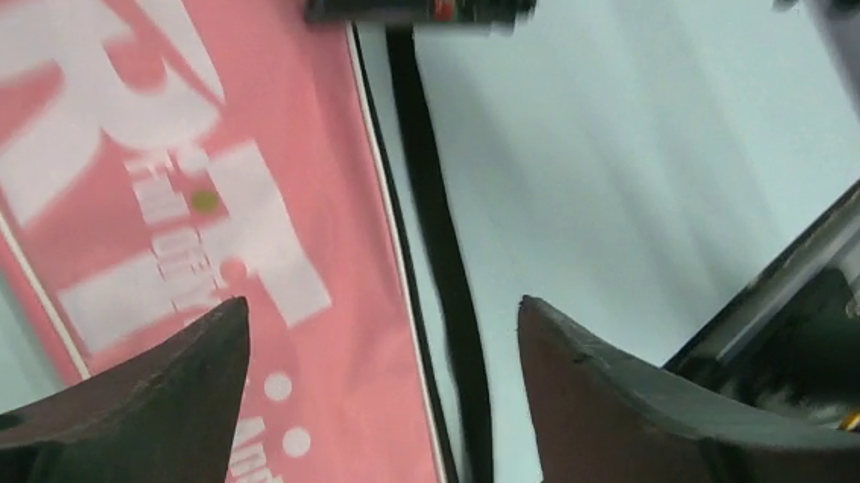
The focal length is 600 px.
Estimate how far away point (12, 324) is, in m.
0.247
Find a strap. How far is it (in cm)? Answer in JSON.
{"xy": [468, 369], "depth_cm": 33.2}
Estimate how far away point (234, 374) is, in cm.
13.6
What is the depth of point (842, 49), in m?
0.563
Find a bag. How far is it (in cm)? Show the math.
Location: (148, 132)
Opposite edges: (8, 278), (384, 193)
Size in the image = √((384 − 8)² + (278 − 193)²) = 385 px
Real size ≈ 17.5 cm
Depth = focal length × real size / size in the image = 600 × 17.5 / 385 = 27.3 cm
